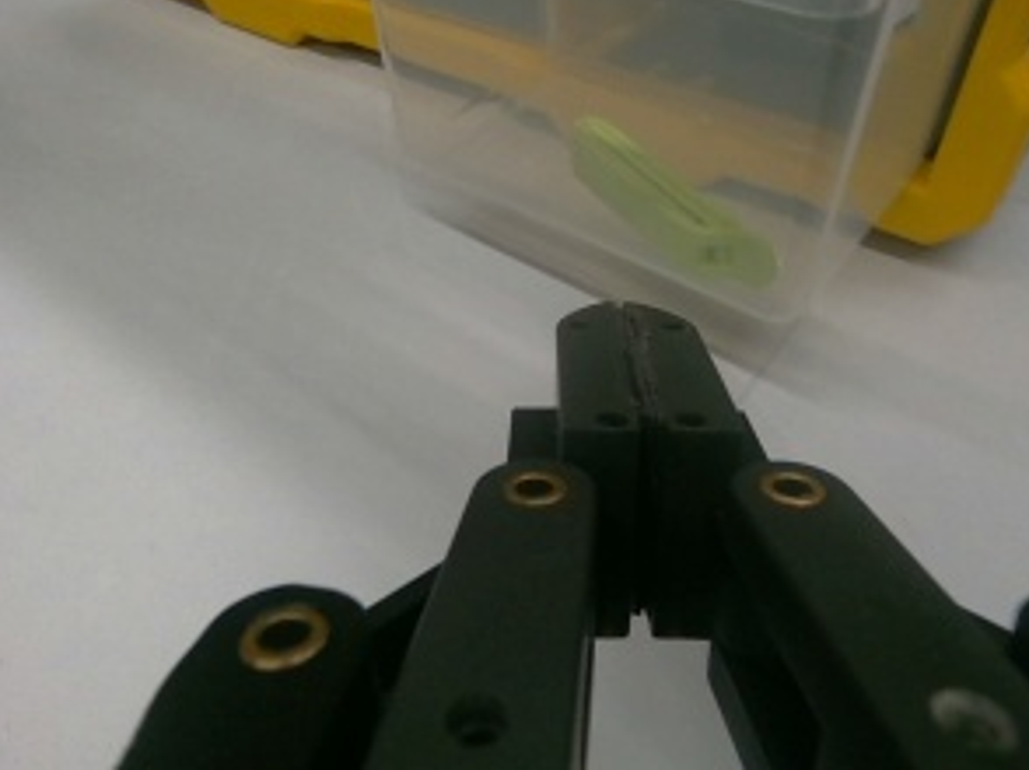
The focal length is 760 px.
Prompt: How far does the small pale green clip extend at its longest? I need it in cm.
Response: About 4.8cm

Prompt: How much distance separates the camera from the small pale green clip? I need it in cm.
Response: About 15.0cm

